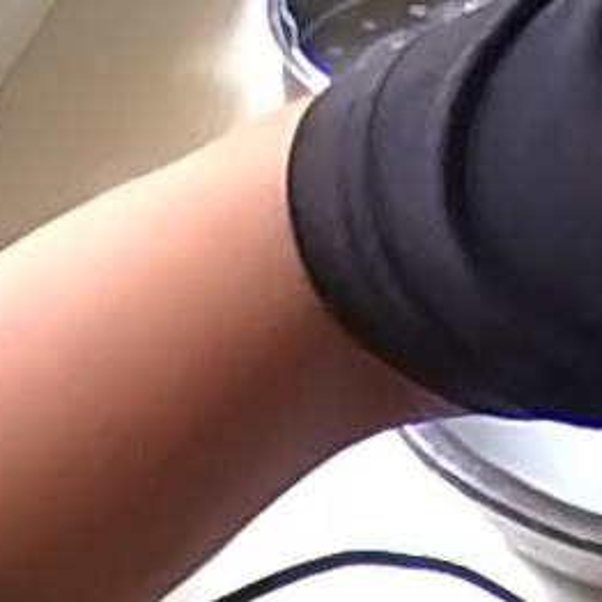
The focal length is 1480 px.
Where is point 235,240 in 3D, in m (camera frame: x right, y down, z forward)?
(-0.013, -0.012, 0.300)

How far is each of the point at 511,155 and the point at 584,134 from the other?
1.4 cm

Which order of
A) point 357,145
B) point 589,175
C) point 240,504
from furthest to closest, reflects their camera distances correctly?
point 240,504
point 357,145
point 589,175

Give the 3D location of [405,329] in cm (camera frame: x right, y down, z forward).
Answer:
(2.1, 0.6, 29.7)

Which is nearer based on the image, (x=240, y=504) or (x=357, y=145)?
(x=357, y=145)

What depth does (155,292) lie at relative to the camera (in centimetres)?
30.1

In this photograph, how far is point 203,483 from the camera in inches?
12.73

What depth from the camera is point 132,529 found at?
12.63 inches

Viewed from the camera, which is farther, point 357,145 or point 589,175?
point 357,145

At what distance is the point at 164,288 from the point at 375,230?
46 millimetres

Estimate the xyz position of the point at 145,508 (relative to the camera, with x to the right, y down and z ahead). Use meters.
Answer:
(-0.033, 0.044, 0.320)

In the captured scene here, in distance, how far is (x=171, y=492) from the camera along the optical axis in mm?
320

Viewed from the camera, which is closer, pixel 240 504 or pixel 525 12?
pixel 525 12

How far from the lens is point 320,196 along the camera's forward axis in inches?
11.61

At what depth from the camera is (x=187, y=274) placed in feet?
0.98

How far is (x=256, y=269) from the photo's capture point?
299 millimetres

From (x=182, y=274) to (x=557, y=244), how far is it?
0.249 feet

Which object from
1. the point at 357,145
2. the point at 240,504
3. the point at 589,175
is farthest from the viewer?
the point at 240,504

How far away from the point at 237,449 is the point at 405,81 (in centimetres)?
8.6

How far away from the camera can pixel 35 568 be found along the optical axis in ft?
1.03

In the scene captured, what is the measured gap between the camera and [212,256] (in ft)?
0.98

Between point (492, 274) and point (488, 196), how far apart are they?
0.01 m

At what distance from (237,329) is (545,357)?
2.44 inches
